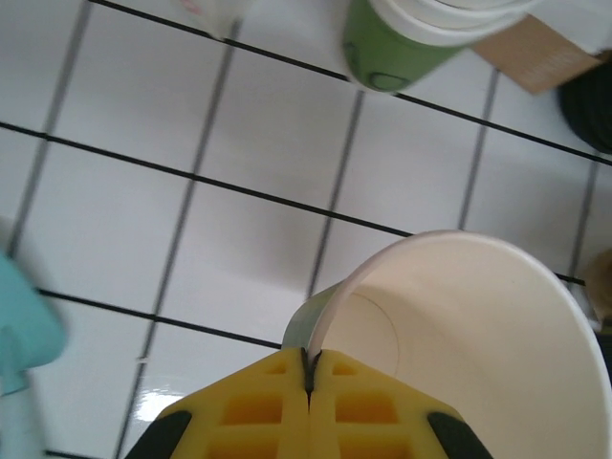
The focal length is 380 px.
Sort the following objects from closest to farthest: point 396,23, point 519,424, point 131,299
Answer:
point 519,424, point 396,23, point 131,299

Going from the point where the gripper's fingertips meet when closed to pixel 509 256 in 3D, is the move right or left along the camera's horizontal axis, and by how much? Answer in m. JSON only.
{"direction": "right", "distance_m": 0.056}

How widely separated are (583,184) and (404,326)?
0.243 metres

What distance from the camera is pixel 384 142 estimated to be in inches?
11.02

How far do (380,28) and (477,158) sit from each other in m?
0.143

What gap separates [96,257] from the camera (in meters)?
0.253

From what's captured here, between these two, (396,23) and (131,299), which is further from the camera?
(131,299)

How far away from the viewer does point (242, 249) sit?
0.265 meters

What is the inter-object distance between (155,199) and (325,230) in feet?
0.394

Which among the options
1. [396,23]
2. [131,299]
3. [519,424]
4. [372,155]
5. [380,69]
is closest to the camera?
[519,424]

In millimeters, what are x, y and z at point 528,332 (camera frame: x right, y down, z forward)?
(72, 32, 120)

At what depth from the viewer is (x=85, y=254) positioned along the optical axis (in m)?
0.252

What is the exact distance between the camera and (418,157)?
28.3 centimetres

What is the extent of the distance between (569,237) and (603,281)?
0.039m

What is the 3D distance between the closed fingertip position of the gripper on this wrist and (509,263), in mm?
65

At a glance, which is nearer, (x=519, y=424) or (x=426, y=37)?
(x=519, y=424)

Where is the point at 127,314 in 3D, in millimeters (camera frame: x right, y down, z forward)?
(-119, 56, 254)

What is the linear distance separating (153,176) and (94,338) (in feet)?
0.379

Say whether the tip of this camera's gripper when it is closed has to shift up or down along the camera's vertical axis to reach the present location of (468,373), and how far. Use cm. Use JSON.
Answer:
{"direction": "down", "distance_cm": 2.0}

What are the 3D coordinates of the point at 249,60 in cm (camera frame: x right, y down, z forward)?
(-3.9, -12.2, 26.9)

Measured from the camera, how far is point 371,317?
6.35 inches

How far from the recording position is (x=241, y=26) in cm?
26.9

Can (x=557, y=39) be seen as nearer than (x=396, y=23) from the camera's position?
No

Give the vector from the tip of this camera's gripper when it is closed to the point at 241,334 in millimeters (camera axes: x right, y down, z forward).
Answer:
(-45, 37, 170)

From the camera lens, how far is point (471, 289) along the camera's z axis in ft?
0.417

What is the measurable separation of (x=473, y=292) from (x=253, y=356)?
178 mm

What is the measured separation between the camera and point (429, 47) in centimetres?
18.9
